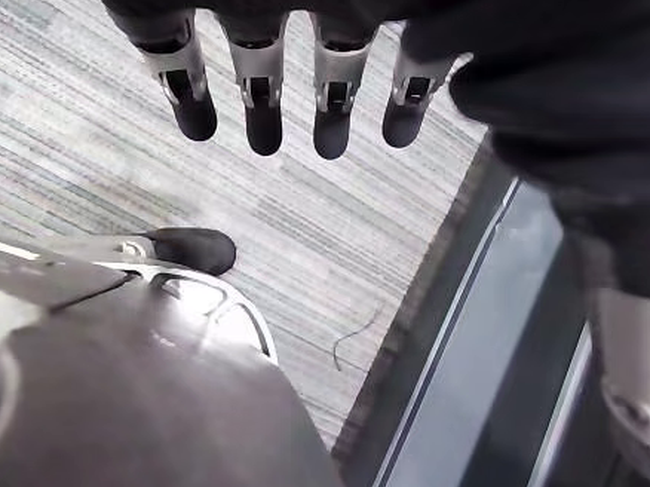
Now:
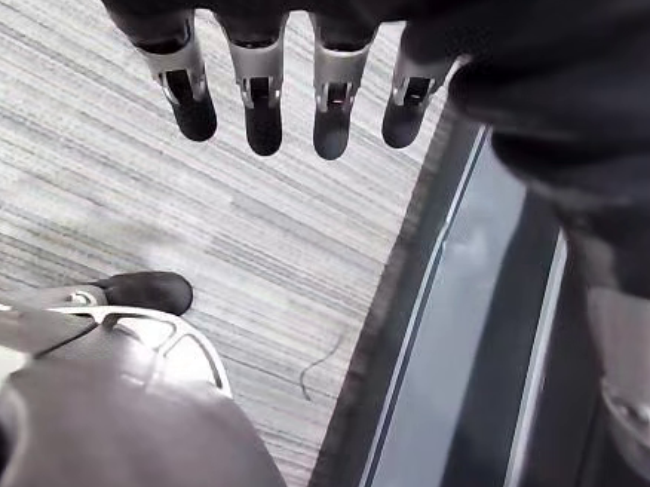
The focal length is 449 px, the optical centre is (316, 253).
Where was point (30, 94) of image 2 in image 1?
[94, 40]
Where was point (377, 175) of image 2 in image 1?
[432, 151]
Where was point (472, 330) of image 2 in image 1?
[516, 318]
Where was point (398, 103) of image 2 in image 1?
on the gripper
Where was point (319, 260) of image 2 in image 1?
[363, 233]
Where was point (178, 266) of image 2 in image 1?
[224, 225]
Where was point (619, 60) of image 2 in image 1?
on the gripper
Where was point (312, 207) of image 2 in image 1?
[361, 178]
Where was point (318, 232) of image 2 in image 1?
[365, 204]
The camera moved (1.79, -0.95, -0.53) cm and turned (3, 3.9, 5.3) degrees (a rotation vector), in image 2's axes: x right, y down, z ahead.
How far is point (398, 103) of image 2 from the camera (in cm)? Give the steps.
Match in image 1: it moves with the camera, so can't triangulate
Estimated depth ≈ 15.2 cm
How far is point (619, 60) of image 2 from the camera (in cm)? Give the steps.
Match in image 1: it moves with the camera, so can't triangulate
Estimated depth ≈ 5.0 cm
